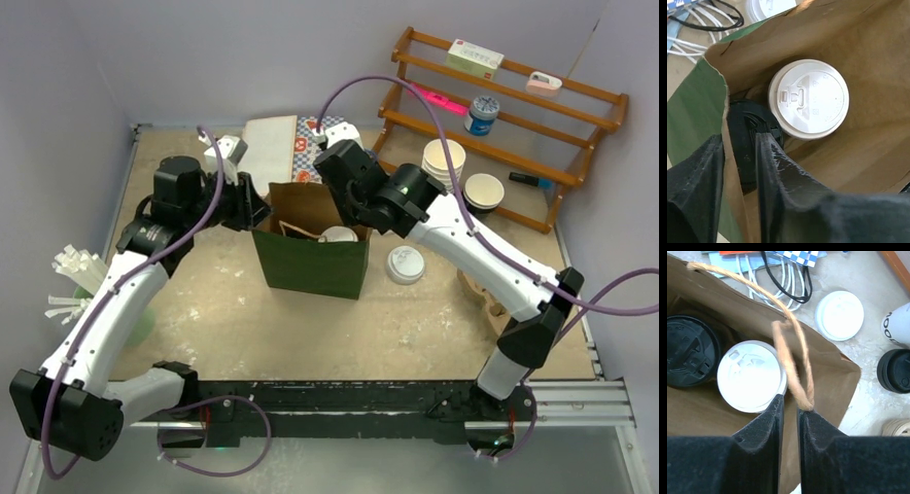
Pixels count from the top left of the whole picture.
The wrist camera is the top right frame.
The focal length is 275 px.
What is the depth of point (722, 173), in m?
0.136
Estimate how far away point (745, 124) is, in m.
0.273
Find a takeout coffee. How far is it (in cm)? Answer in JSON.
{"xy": [808, 99], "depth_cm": 29.3}
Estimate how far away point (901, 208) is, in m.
0.032
